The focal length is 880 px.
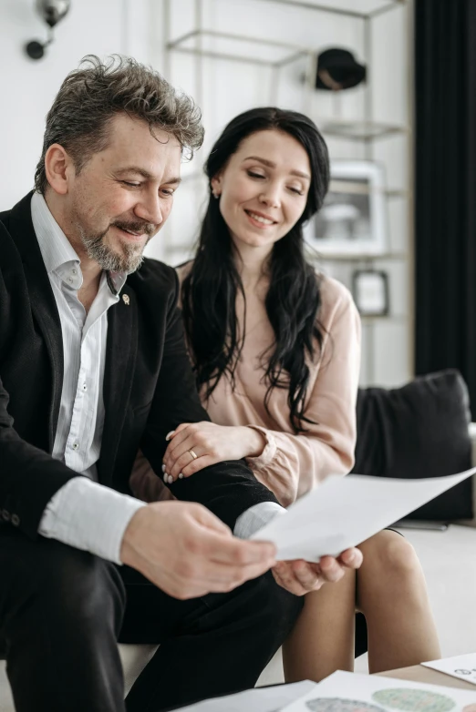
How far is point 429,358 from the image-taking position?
13.8ft

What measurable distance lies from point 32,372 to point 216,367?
23.6 inches

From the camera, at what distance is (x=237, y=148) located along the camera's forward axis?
2014mm

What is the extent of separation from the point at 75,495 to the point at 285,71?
3361 millimetres

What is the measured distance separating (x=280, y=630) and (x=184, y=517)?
18.2 inches

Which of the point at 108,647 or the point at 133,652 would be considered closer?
the point at 108,647

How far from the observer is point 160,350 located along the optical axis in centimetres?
158

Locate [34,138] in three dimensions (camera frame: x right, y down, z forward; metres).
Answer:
(-0.80, -0.85, 3.47)

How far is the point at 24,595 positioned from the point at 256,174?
120 cm

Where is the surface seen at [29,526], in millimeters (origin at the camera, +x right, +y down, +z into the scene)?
(-254, 209, 1079)

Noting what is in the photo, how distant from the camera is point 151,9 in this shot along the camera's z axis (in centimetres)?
373

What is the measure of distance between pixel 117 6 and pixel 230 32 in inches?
21.4

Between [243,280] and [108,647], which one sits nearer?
[108,647]

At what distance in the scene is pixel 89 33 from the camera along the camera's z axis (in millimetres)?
3586

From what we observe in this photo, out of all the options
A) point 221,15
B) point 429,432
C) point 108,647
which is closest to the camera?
point 108,647

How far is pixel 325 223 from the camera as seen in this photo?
160 inches

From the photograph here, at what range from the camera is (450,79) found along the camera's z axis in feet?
13.3

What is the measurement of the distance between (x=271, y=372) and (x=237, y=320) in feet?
0.49

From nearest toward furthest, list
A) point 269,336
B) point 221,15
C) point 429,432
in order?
point 269,336
point 429,432
point 221,15

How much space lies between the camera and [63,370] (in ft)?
4.64

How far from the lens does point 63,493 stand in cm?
108

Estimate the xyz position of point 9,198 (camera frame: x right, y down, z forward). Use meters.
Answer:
(-0.89, -0.61, 3.44)
